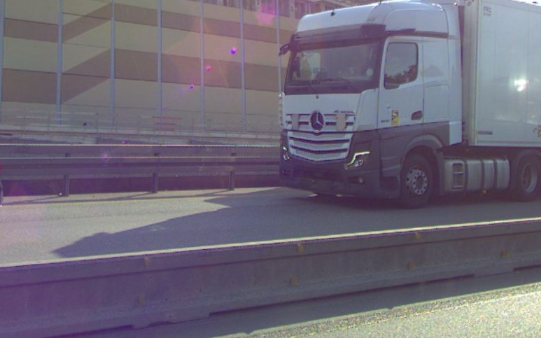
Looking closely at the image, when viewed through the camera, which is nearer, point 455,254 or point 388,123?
point 455,254

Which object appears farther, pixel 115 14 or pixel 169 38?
pixel 169 38

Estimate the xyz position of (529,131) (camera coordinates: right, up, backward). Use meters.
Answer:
(5.39, 0.80, -15.93)

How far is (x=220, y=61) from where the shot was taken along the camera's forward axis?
64.7 m

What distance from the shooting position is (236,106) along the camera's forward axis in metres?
65.8

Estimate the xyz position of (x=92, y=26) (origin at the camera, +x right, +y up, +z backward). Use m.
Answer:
(-14.56, 11.28, -54.74)

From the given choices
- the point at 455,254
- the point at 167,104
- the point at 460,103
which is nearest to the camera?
the point at 455,254

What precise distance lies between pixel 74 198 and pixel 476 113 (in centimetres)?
804

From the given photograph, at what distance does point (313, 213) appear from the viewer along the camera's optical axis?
446 inches

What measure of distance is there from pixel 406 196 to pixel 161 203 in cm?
466

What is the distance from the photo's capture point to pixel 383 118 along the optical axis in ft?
41.8

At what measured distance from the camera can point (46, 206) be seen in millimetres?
10444

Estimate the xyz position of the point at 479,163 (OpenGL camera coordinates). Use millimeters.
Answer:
(4079, 137, -14812)

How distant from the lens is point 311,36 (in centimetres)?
1357

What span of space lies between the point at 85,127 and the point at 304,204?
131 feet

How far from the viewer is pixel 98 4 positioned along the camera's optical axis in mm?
55250

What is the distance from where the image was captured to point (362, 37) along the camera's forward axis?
48.2ft

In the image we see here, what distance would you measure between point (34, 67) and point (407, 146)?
42.6 metres

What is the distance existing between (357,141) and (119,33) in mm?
47302

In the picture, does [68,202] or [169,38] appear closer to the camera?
[68,202]

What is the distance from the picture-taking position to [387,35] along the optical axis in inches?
499

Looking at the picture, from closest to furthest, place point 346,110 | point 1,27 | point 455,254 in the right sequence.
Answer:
point 455,254 < point 346,110 < point 1,27

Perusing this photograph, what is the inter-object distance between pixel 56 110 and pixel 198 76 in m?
15.3
